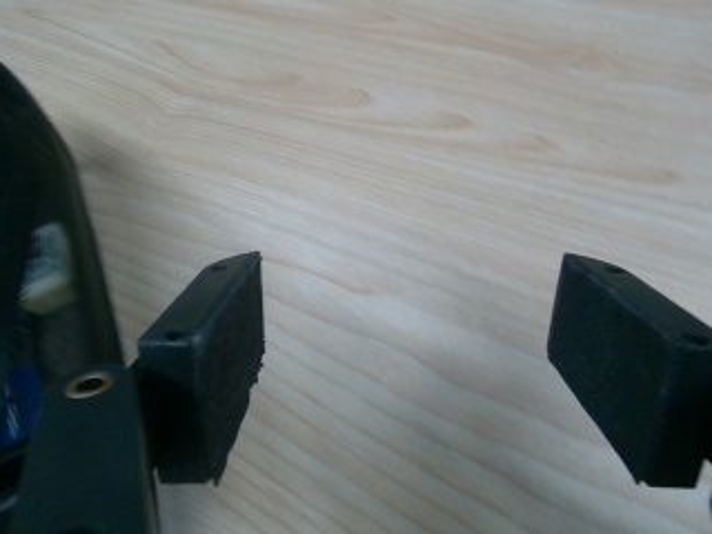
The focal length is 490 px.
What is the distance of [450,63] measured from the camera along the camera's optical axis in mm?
239

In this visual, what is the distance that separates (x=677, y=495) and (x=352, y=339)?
0.104 m

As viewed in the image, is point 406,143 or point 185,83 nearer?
point 406,143

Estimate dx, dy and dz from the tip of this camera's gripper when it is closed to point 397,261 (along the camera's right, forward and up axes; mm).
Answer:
(6, 70, 8)

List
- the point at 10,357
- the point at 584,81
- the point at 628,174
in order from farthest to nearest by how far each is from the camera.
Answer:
the point at 584,81 > the point at 628,174 > the point at 10,357

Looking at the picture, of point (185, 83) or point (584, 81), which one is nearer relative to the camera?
point (584, 81)

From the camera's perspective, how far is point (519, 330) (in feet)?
0.534

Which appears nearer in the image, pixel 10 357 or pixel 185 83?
pixel 10 357

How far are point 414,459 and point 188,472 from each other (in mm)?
86

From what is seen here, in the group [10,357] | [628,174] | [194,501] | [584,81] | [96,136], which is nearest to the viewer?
[10,357]

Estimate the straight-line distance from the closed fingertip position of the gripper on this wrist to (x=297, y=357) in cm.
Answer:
6.7

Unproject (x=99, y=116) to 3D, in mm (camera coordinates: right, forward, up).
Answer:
(-133, 249, 78)

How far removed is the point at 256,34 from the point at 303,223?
0.140m

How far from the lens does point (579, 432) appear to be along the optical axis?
144mm

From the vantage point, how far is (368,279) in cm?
18.0

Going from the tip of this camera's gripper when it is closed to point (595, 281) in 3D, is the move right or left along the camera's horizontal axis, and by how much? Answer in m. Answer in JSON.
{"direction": "right", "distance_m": 0.035}

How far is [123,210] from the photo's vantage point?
213mm

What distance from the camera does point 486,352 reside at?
160 millimetres

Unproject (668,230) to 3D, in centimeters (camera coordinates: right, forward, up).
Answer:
(11.5, 17.6, 1.3)

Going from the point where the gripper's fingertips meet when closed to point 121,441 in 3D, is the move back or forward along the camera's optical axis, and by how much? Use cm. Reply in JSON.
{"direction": "back", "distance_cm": 5.4}

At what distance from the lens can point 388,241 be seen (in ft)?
0.616

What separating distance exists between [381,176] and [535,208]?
0.208ft

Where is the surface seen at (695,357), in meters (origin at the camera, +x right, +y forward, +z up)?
(0.049, 0.069, -0.013)

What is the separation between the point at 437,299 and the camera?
0.172 m

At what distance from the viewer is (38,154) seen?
148mm

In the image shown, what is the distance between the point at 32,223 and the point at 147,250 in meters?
0.067

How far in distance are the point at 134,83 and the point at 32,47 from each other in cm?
9.0
